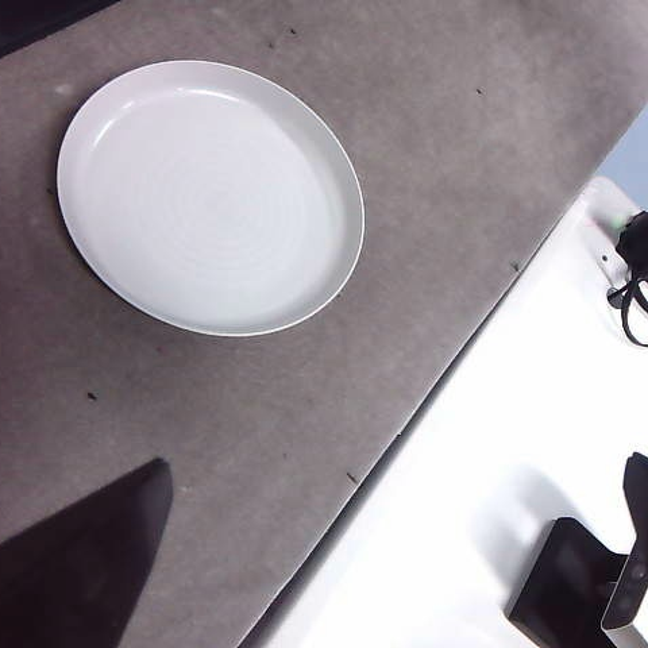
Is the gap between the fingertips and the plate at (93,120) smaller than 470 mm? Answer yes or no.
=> yes
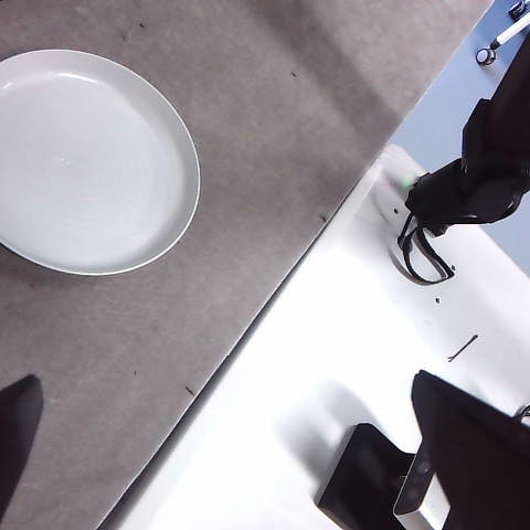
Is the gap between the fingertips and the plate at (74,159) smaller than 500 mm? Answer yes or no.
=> yes
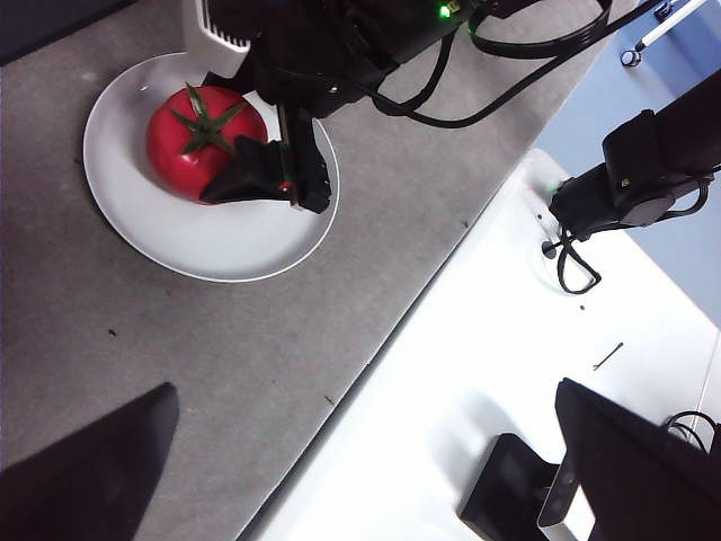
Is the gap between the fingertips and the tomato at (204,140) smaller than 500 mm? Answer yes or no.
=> yes
